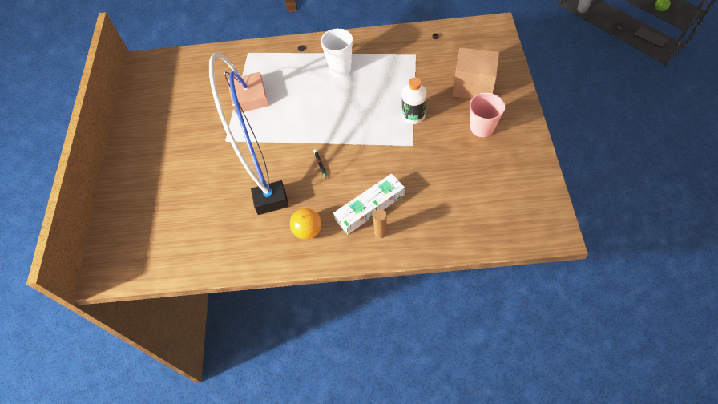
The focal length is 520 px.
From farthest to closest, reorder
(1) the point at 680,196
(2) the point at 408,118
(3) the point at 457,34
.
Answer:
(1) the point at 680,196 > (3) the point at 457,34 > (2) the point at 408,118

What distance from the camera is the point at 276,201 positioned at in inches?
48.42

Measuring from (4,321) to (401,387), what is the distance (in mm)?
1629

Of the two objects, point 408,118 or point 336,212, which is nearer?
point 336,212

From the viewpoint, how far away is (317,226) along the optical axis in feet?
3.882

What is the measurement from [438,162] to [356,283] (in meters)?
0.924

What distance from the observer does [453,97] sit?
140.4cm

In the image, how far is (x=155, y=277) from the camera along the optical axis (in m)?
1.197

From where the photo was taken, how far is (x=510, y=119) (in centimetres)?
135.4

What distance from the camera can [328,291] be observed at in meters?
2.086

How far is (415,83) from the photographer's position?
1.271 meters

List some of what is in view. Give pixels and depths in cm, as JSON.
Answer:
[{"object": "cup", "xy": [485, 110], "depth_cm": 133.2}, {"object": "box", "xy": [475, 72], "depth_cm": 131.7}, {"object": "cylinder", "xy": [380, 223], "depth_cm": 114.2}]

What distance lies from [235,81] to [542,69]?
1743mm

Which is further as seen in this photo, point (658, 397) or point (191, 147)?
point (658, 397)

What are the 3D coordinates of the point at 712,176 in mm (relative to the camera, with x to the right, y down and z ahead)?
(1517, -108, 2227)

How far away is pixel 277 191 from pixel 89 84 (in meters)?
0.583

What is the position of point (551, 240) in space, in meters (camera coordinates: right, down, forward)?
(0.437, 0.086, 1.177)

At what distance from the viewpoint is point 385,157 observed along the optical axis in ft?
4.334
